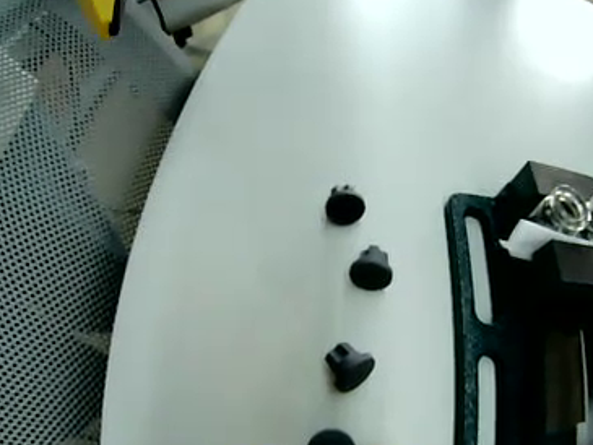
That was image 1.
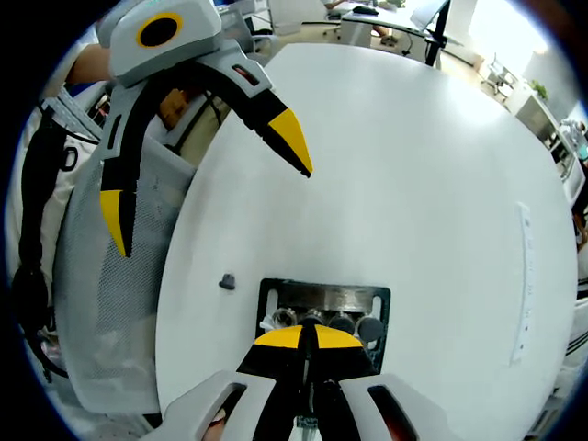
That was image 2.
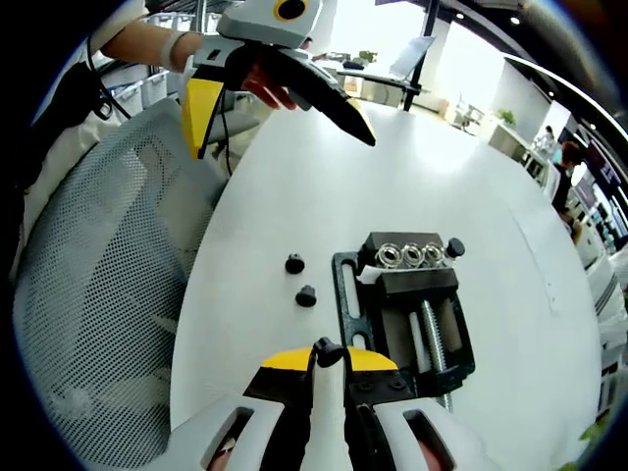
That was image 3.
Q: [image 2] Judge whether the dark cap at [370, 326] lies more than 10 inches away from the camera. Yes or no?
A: No
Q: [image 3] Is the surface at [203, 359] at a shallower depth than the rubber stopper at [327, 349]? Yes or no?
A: No
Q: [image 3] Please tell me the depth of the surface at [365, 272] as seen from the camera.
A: 6.5 inches
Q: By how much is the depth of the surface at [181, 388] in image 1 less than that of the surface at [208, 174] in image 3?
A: 4.4 inches
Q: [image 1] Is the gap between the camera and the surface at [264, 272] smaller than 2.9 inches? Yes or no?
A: No
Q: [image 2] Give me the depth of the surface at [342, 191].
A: 8.8 inches
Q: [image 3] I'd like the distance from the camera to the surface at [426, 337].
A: 5.8 inches
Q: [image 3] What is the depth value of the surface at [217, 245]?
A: 8.1 inches
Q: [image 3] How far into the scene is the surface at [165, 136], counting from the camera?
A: 6.7 inches
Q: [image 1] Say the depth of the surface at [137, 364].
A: 5.4 inches
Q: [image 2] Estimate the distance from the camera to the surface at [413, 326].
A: 6.9 inches
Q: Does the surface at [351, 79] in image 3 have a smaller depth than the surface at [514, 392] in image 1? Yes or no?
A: No
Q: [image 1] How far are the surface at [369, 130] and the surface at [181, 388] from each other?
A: 6.6 inches
